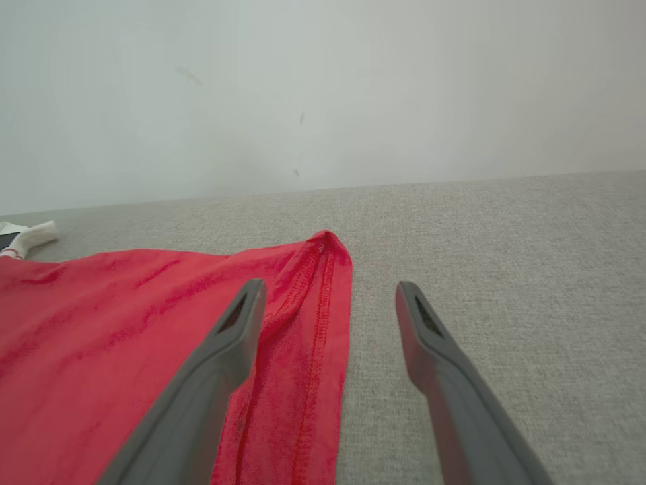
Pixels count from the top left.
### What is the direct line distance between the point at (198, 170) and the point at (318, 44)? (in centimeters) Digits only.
30.6

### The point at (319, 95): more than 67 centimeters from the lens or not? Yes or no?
No.

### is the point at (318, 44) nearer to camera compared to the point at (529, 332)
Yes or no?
No.

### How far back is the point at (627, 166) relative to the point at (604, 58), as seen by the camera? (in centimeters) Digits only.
8.6

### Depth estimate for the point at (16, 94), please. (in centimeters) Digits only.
55.6

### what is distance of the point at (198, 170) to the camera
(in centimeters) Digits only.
61.1

